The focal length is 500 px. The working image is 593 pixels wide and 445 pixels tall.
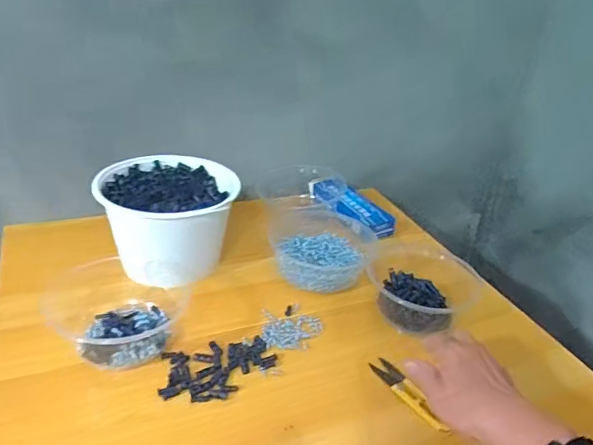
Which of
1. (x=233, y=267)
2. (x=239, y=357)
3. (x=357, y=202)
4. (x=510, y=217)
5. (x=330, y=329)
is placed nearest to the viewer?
(x=239, y=357)

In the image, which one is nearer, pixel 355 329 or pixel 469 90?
pixel 355 329

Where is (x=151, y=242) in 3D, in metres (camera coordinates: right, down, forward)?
(-0.175, 0.024, 0.609)

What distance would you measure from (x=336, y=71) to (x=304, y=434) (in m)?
1.08

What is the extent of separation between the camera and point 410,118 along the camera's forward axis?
1.22 m

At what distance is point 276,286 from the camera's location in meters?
0.65

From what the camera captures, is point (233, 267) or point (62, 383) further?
point (233, 267)

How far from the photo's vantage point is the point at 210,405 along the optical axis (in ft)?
1.54

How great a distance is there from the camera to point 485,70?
1.01 metres

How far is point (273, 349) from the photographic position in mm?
537

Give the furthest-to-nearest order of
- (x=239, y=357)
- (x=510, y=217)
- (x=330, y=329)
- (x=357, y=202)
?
(x=510, y=217) > (x=357, y=202) > (x=330, y=329) > (x=239, y=357)

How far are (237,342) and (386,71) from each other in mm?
926

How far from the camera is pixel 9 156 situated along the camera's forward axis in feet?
2.26

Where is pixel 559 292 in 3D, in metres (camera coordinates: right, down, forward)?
(0.512, 0.135, 0.938)

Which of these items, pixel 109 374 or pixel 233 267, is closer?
pixel 109 374

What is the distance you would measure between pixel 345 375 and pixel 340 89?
0.99 m

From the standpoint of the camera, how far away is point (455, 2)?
3.490 feet

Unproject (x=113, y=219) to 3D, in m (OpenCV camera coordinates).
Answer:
(-0.215, -0.004, 0.595)

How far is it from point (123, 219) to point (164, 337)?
0.502 feet

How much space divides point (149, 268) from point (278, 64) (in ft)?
3.05

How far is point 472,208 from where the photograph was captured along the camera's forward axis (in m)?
1.10

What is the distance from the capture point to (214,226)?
62.9cm

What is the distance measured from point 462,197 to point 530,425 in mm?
841
